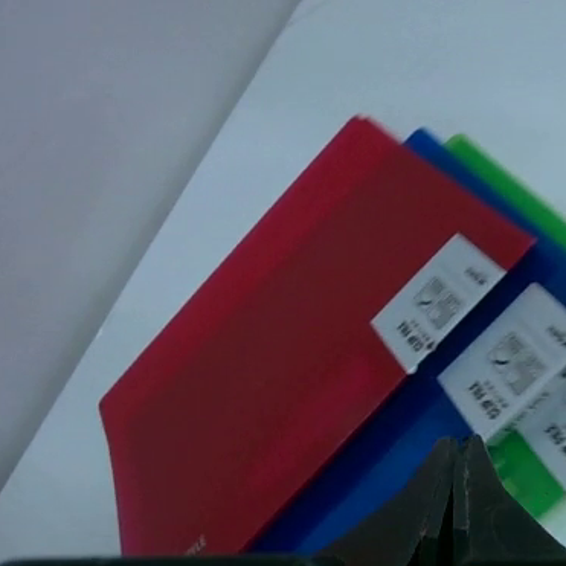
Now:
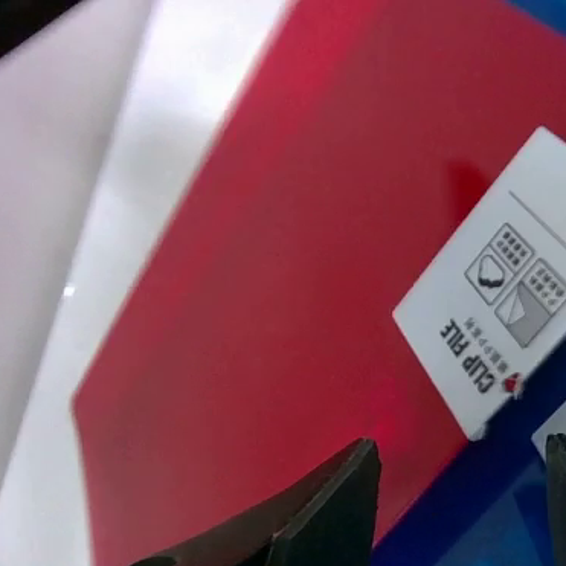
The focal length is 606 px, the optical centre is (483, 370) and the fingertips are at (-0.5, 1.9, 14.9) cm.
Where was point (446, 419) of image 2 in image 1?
[395, 366]
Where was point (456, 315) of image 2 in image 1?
[406, 318]
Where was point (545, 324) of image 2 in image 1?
[450, 318]
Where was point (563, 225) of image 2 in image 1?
[462, 275]
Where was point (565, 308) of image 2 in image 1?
[459, 310]
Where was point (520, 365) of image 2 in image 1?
[436, 337]
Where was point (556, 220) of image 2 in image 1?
[458, 274]
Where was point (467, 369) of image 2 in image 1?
[409, 342]
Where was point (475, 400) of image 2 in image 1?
[412, 355]
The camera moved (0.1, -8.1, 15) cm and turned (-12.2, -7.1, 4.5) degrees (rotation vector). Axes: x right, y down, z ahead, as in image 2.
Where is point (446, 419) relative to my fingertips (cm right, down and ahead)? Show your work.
Same point in image 1: (395, 366)
Lens distortion: small
Corrected for the turn = (395, 366) rotated by (12.2, 7.1, -4.5) degrees = (465, 240)
Disparity in y = 240 - 419 = -179 px
Pixels from centre = 240 - 370 = -130 px
Depth = (focal length * move down - pixels from centre * move ahead) / disparity = (606 * (-8.1) - (-130) * 15) / (-179) = (-4908.6 - (-1950)) / (-179) = -2958.6 / (-179) = 16.5 cm
Right of the camera = (x - centre x) * depth / focal length = (446 - 483) * 16.5 / 606 = -1.0 cm
Down from the camera = (y - centre y) * depth / focal length = (419 - 370) * 16.5 / 606 = 1.3 cm
From the fingertips = (right, down, depth) - fingertips = (-1.0, 1.3, 16.5) - (-0.5, 1.9, 14.9) = (-0.5, -0.6, 1.6) cm
Would the fingertips close on that exact spot? maybe
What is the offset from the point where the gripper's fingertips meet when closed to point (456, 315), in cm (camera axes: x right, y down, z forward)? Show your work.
Same point in image 1: (406, 318)
Lens distortion: small
Corrected for the turn = (406, 318) rotated by (12.2, 7.1, -4.5) degrees = (471, 188)
Disparity in y = 188 - 315 = -127 px
Pixels from centre = 188 - 370 = -182 px
Depth = (focal length * move down - pixels from centre * move ahead) / disparity = (606 * (-8.1) - (-182) * 15) / (-127) = (-4908.6 - (-2730)) / (-127) = -2178.6 / (-127) = 17.2 cm
Right of the camera = (x - centre x) * depth / focal length = (456 - 483) * 17.2 / 606 = -0.8 cm
Down from the camera = (y - centre y) * depth / focal length = (315 - 370) * 17.2 / 606 = -1.6 cm
From the fingertips = (right, down, depth) - fingertips = (-0.8, -1.6, 17.2) - (-0.5, 1.9, 14.9) = (-0.3, -3.5, 2.3) cm
Would the fingertips close on that exact spot? no
